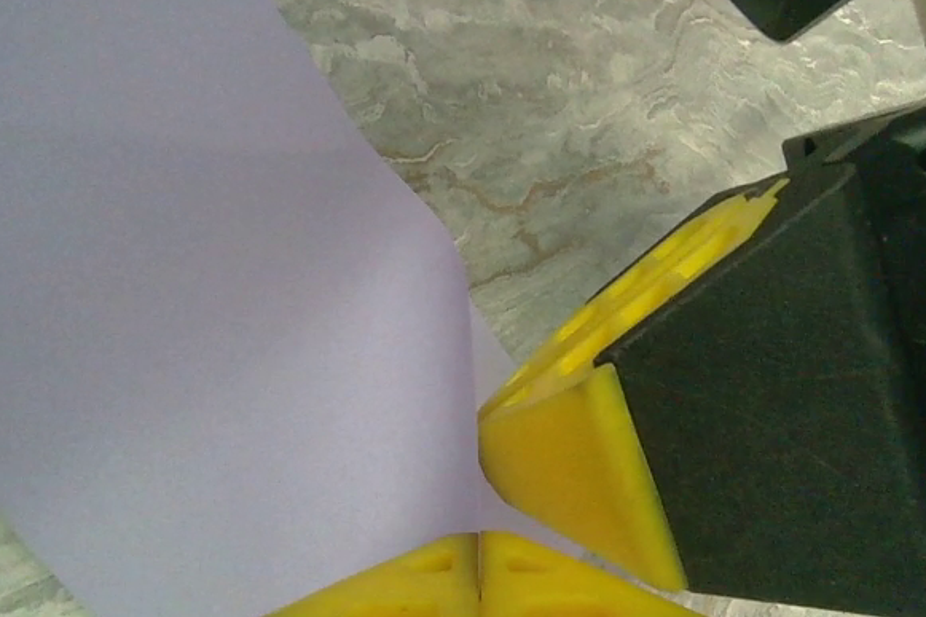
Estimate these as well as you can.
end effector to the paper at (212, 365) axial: 4 cm
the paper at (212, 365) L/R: left
